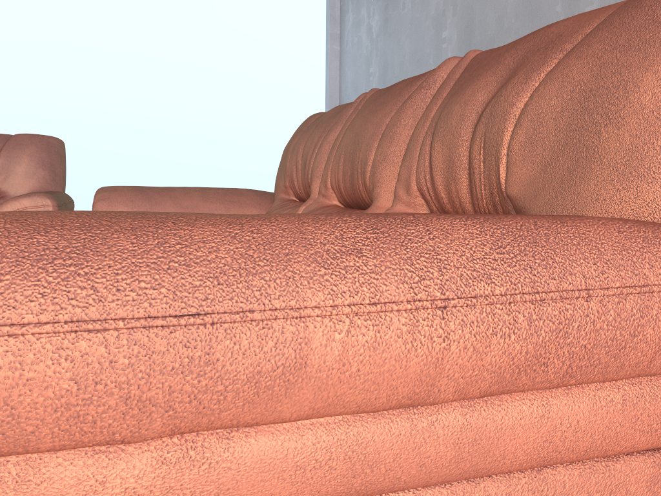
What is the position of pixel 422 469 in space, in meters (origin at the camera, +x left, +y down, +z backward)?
(-0.07, 0.17, -0.43)

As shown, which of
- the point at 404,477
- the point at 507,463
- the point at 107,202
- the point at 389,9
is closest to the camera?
the point at 404,477

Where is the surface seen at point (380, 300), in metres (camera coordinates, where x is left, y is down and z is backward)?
(-0.03, 0.03, -0.38)

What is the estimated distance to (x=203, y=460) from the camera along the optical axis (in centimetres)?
37

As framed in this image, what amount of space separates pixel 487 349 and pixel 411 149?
82 cm

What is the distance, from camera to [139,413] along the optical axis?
1.12ft

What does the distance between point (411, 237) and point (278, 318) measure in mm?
119

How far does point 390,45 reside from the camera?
376 cm

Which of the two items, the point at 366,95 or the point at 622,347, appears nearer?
the point at 622,347

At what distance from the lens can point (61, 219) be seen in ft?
1.21

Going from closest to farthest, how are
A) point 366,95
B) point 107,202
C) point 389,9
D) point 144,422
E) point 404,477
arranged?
point 144,422, point 404,477, point 366,95, point 107,202, point 389,9

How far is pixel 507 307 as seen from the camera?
407 millimetres

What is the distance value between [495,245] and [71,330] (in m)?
0.29

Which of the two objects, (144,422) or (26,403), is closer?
(26,403)

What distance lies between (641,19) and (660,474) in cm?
53

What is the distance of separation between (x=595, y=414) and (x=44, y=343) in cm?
42

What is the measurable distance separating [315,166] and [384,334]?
4.85 feet

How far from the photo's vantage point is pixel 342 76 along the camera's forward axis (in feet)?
15.3

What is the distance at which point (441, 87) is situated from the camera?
3.94ft

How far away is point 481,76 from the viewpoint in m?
1.03

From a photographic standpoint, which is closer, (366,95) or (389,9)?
(366,95)

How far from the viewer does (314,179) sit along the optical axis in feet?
5.95

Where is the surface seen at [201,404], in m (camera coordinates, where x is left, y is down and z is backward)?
(0.08, 0.10, -0.35)
